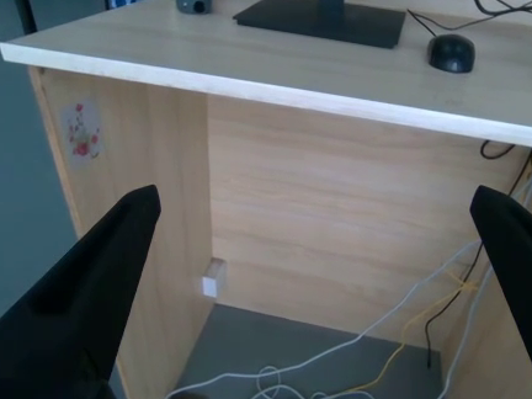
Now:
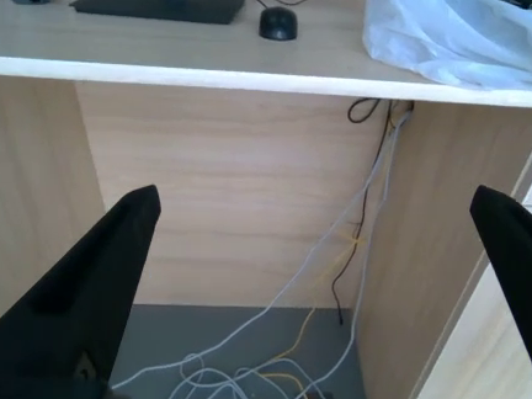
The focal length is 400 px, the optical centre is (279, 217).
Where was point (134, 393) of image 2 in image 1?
[212, 397]
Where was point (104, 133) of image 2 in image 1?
[224, 139]
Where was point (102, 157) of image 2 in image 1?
[219, 161]
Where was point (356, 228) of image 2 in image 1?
[465, 270]
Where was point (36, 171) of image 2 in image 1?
[164, 171]
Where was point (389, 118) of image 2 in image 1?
[530, 160]
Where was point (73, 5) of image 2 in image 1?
[235, 18]
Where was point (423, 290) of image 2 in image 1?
out of view
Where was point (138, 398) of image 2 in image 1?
out of view
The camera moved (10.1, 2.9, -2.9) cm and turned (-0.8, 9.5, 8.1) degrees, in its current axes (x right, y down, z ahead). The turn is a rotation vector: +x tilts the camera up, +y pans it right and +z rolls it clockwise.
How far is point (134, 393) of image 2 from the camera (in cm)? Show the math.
Match in image 1: (212, 397)
Lens distortion: small
With the camera's turn undone = (212, 397) rotated by (0.8, -9.5, -8.1) degrees = (169, 410)
Disparity in x = 169 - 134 = 35 px
Pixels from centre = 169 - 279 = -110 px
Depth = (focal length * move right - pixels from centre * move ahead) / disparity = (400 * 10.1 - (-110) * (-2.9)) / 35 = (4040 - 319) / 35 = 3721 / 35 = 106.3 cm
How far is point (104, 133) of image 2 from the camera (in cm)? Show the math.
Match in image 1: (224, 139)
Lens distortion: small
With the camera's turn undone = (224, 139) rotated by (0.8, -9.5, -8.1) degrees = (143, 144)
Disparity in x = 143 - 104 = 39 px
Pixels from centre = 143 - 279 = -136 px
Depth = (focal length * move right - pixels from centre * move ahead) / disparity = (400 * 10.1 - (-136) * (-2.9)) / 39 = (4040 - 394.4) / 39 = 3645.6 / 39 = 93.5 cm
